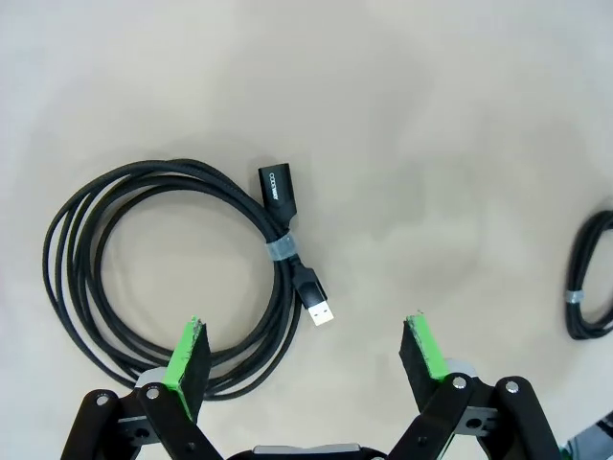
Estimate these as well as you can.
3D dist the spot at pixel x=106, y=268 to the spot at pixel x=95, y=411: 13.4 centimetres.
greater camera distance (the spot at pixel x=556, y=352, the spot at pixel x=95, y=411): The spot at pixel x=556, y=352.
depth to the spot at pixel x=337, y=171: 20.6 centimetres.
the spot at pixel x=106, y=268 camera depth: 19.7 centimetres.
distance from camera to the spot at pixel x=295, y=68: 19.3 centimetres.
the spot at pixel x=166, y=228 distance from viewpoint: 19.9 centimetres.
